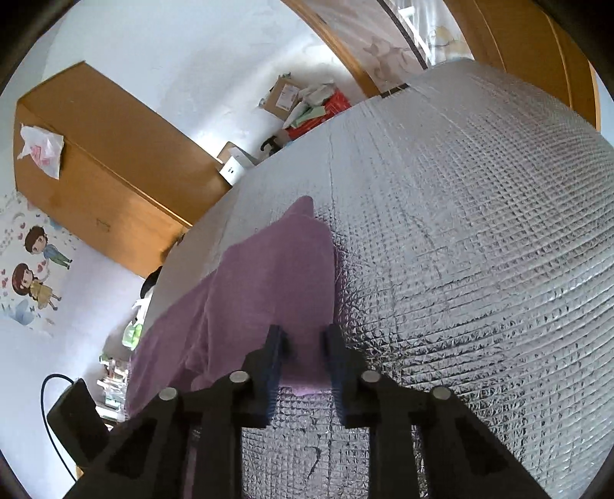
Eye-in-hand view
Of the point at (x=277, y=333) and the point at (x=135, y=137), the shallower in depth is the point at (x=277, y=333).
The camera is separated from the point at (x=347, y=103) by 865 mm.
The direct distance between the point at (x=277, y=333) and the point at (x=364, y=186) works out to 136 mm.
In terms of distance to the camera, between the point at (x=406, y=96) and the point at (x=253, y=291) the larger belongs to the point at (x=406, y=96).
From the lens, the point at (x=364, y=186) is about 180 mm away.
From the viewpoint of this photo, the point at (x=296, y=255) is 153 mm away.
